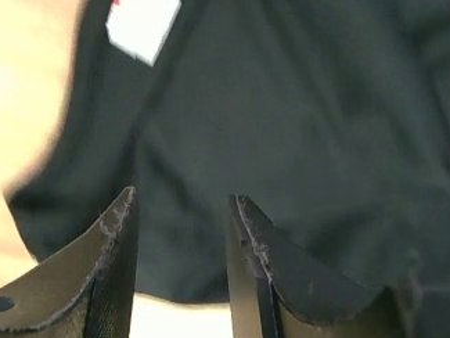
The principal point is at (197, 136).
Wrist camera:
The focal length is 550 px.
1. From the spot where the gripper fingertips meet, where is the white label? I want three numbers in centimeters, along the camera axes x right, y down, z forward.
(-1.9, -7.4, 8.4)
